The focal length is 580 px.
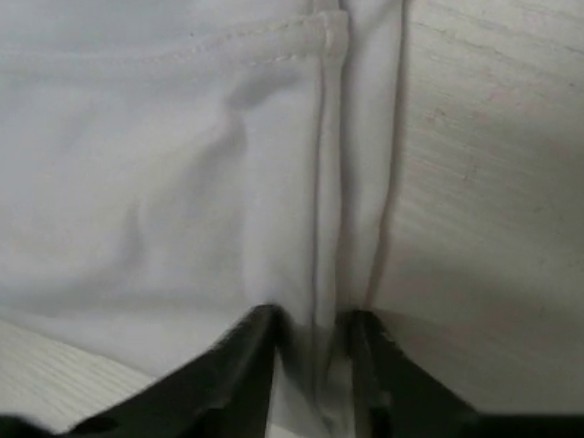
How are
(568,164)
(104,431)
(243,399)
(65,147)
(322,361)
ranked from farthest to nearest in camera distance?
(65,147), (322,361), (568,164), (243,399), (104,431)

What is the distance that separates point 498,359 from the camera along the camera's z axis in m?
0.138

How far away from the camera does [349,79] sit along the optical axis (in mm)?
130

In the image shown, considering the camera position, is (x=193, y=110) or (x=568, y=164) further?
(x=193, y=110)

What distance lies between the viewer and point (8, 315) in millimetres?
208

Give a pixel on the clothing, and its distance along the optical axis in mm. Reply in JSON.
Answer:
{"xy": [88, 166], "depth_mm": 174}

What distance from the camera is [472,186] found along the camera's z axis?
13.0 centimetres

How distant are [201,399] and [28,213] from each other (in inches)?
5.02

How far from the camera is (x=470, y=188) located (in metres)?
0.130

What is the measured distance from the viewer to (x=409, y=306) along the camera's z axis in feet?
0.479

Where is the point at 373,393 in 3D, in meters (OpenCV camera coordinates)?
(0.013, 0.028, 0.089)

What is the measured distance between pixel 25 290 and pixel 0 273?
0.011 meters

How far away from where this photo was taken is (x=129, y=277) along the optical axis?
0.173m

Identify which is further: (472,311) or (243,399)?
(472,311)

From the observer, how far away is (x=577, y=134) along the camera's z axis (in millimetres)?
116

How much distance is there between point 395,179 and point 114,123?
0.081 m

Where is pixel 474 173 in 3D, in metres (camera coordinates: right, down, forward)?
(0.042, -0.010, 0.129)
